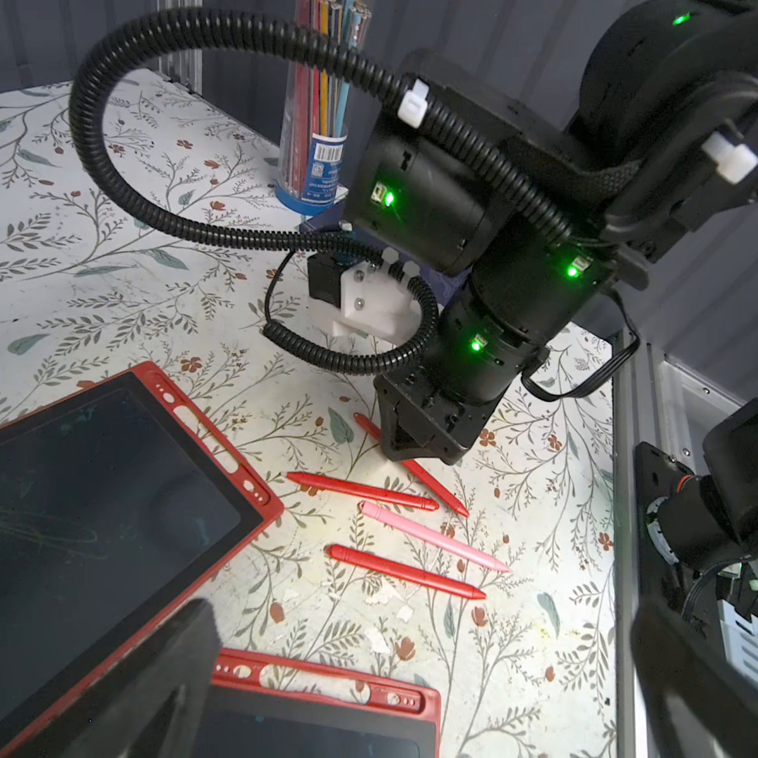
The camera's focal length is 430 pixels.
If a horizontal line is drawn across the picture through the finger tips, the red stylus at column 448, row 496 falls above it.
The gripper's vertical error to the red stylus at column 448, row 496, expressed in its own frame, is 14 centimeters down.
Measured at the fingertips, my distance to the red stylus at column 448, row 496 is 24 centimeters.
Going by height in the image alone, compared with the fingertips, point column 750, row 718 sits lower.
